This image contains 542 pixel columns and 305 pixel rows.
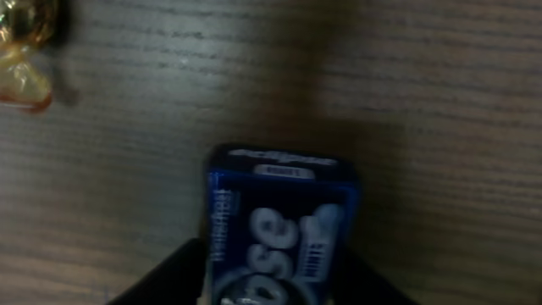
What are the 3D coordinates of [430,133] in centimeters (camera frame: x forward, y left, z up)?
(8.5, -5.0, 0.7)

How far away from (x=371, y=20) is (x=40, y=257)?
0.144m

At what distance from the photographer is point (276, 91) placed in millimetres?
83

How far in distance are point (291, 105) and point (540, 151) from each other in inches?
3.08

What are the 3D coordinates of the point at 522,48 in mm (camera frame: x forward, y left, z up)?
(77, -70, 30)

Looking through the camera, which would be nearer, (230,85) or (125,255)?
(230,85)

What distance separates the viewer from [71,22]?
80 mm

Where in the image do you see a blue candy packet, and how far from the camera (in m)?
(279, 224), 0.072 m

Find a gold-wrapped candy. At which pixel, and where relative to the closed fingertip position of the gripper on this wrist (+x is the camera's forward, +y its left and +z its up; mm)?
(20, 47), offset (-24, 69, 60)

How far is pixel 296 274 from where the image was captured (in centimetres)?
6.9

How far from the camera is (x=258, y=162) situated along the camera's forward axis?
0.075 metres

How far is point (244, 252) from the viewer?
2.91 inches

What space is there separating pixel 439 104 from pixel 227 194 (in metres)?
0.068

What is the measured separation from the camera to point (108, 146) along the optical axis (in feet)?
0.301

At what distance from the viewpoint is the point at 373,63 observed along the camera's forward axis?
0.261 ft

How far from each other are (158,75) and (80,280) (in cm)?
8.8

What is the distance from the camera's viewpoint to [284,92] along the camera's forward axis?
0.083 metres
